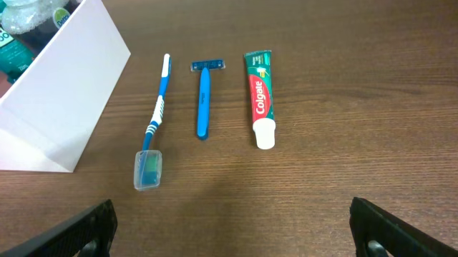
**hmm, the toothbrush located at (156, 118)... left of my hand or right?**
Left.

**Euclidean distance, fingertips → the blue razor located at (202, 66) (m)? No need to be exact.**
0.24 m.

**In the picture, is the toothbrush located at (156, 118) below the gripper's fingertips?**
No.

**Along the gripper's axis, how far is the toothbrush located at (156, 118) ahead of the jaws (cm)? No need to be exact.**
16 cm.

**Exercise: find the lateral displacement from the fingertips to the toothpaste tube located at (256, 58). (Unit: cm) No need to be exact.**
3 cm to the right.

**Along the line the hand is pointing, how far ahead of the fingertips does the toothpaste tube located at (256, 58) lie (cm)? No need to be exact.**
22 cm.

